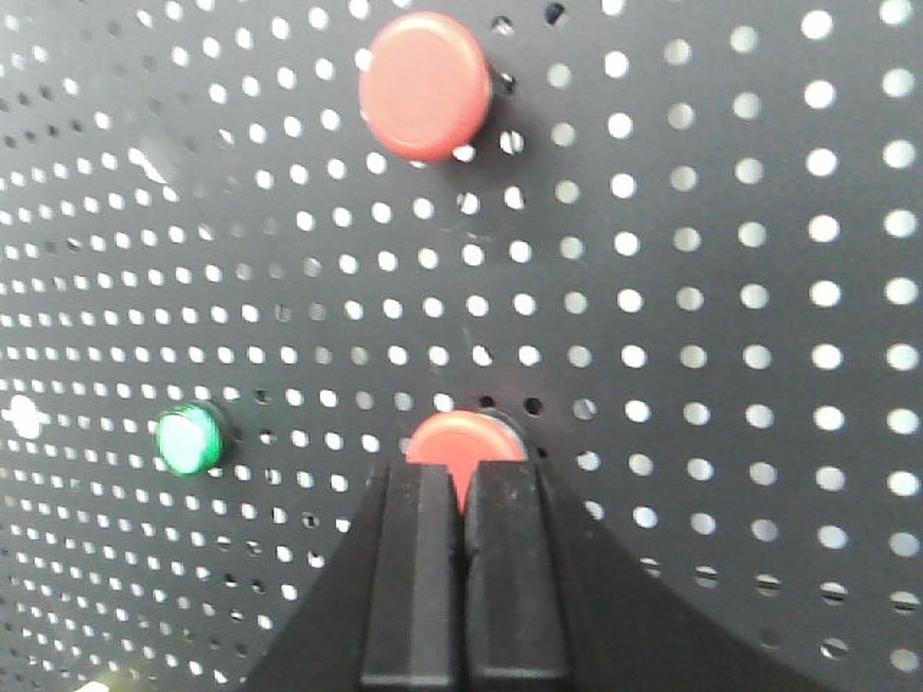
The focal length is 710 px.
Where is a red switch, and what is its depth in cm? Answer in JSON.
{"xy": [424, 87], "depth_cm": 17.4}
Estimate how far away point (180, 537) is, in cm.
30.8
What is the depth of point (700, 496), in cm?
20.0
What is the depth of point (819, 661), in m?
0.193
